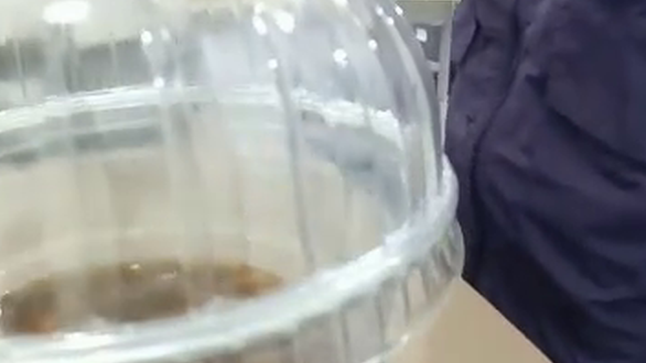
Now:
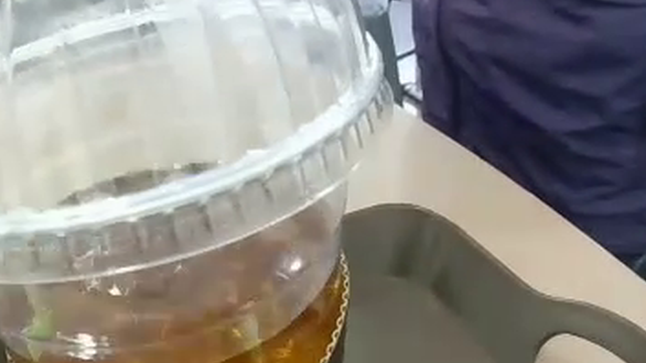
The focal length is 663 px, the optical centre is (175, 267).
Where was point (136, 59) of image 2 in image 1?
moved
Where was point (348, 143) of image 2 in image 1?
moved
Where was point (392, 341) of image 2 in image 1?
out of view
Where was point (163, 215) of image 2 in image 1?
moved
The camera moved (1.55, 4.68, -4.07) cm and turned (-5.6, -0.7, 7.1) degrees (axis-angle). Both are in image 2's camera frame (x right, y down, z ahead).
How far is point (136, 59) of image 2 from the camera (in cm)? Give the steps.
Same point in image 1: it moved, so can't triangulate
Depth by eye ≈ 7.7 cm
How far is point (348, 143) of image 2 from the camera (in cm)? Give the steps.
Same point in image 1: it moved, so can't triangulate
Depth by eye ≈ 8.3 cm
